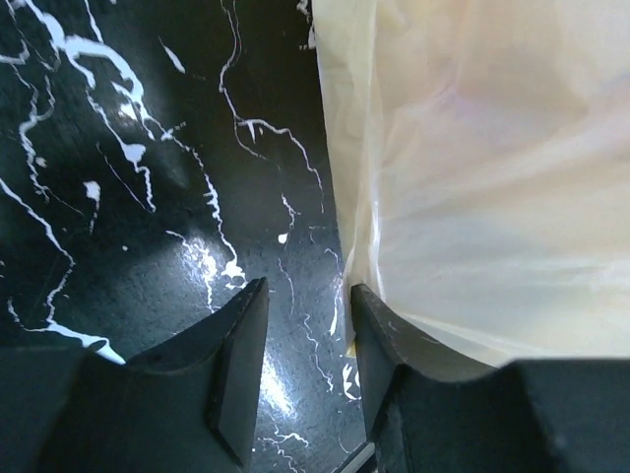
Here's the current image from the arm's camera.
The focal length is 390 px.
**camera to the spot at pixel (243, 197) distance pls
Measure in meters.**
0.183 m

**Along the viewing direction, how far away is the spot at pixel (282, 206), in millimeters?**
197 mm

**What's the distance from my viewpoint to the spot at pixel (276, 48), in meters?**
0.172 m

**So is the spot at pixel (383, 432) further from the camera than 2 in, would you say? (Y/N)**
Y

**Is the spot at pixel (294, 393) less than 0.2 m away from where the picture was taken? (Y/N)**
N

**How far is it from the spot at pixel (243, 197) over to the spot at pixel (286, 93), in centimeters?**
5.4 cm

